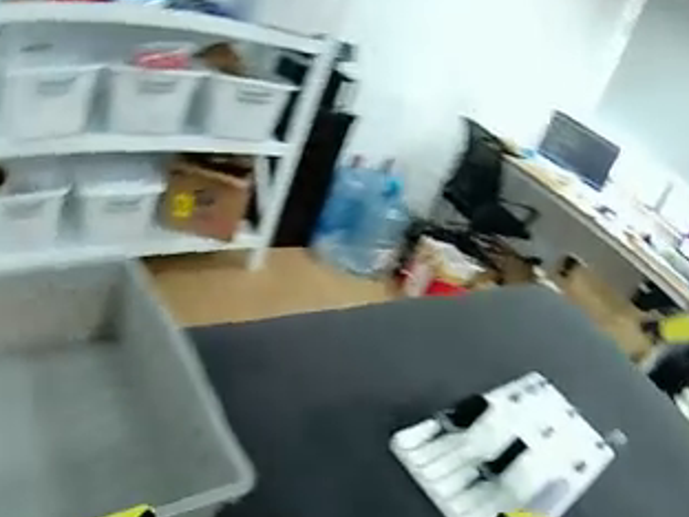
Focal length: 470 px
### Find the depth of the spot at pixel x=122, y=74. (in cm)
119.2

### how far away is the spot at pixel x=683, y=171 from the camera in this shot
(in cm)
230.6

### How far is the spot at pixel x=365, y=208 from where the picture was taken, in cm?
221.0

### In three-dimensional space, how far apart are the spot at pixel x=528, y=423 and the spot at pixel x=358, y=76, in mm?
2114

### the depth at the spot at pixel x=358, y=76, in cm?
227.2

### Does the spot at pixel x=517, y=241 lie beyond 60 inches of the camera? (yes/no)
yes

